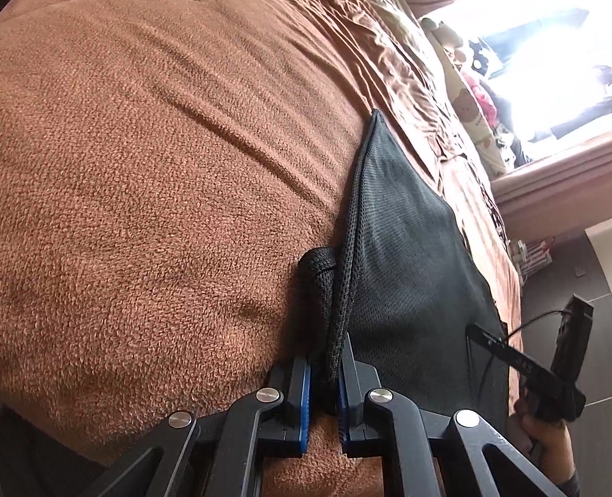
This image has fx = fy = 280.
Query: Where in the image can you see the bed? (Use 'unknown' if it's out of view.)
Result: (132, 186)
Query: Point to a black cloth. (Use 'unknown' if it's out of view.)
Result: (413, 260)
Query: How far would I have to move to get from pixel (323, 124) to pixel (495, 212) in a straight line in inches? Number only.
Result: 39.6
